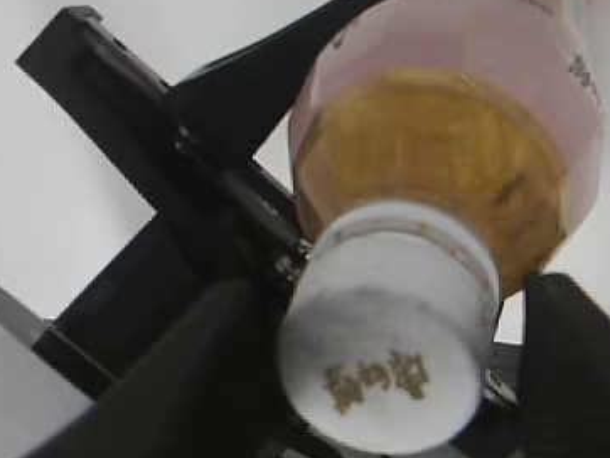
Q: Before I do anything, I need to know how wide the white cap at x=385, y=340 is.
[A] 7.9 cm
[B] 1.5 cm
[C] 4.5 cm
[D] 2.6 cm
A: D
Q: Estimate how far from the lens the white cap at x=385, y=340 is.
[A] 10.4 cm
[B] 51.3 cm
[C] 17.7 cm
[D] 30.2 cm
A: A
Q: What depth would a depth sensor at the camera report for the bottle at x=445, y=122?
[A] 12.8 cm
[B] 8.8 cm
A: A
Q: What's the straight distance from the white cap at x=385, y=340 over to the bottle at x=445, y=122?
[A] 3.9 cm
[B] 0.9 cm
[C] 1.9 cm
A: A
